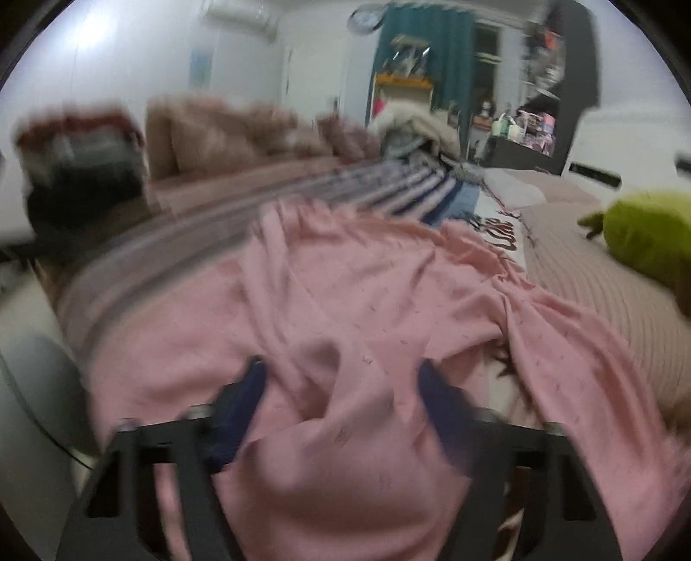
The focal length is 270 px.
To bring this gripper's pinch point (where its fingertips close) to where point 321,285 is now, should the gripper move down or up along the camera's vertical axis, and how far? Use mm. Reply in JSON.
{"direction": "up", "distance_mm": 44}

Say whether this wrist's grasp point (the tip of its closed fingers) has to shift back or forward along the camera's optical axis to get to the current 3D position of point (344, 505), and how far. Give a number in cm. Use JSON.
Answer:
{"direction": "back", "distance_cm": 3.7}

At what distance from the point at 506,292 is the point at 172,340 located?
1.030 feet

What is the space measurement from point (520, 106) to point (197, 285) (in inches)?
114.49

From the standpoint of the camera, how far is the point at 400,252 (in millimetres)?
320

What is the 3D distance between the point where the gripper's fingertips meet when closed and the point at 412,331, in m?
0.095

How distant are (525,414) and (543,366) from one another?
4.1 cm

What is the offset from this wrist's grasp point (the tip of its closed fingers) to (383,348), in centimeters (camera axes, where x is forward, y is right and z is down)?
(5.8, 2.9, 0.3)

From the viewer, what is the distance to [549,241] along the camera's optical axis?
1.101 feet

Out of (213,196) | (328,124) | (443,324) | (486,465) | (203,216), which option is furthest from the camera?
(328,124)

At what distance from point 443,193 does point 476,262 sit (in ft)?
1.660

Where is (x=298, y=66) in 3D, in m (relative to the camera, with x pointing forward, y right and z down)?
(2.510, -0.551, -2.987)

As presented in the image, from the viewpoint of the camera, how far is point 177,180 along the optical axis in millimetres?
634

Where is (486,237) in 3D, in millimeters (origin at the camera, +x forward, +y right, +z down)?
(455, 283, -110)

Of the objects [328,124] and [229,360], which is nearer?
[229,360]

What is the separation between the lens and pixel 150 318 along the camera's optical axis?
19.4 cm

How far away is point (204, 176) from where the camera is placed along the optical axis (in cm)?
66.3

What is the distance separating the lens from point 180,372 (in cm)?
15.9

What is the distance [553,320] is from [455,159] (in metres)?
1.915

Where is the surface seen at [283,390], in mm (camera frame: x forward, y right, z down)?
(157, -36, 61)

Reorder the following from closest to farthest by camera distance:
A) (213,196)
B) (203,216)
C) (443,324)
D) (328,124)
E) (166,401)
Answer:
(166,401), (443,324), (203,216), (213,196), (328,124)

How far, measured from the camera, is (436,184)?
847mm

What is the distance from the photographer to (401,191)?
67.8 centimetres

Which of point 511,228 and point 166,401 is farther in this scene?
point 511,228

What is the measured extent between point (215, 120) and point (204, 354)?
33.92 inches

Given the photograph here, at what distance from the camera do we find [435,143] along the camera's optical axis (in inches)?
62.16

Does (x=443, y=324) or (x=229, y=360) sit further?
(x=443, y=324)
